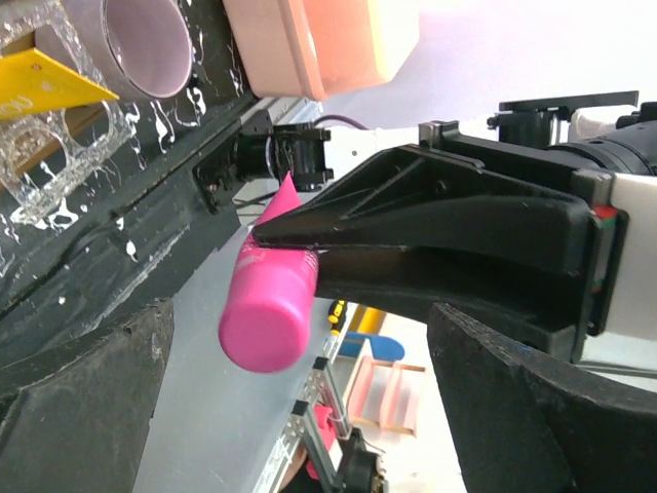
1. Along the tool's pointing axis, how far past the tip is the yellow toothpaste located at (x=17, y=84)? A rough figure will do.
117 mm
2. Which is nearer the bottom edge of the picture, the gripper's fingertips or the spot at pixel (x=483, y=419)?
the spot at pixel (x=483, y=419)
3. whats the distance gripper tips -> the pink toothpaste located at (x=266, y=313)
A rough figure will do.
19 mm
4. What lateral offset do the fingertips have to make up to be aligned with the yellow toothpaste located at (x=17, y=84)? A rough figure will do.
left 137 mm
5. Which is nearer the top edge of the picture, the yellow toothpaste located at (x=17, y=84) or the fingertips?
the yellow toothpaste located at (x=17, y=84)
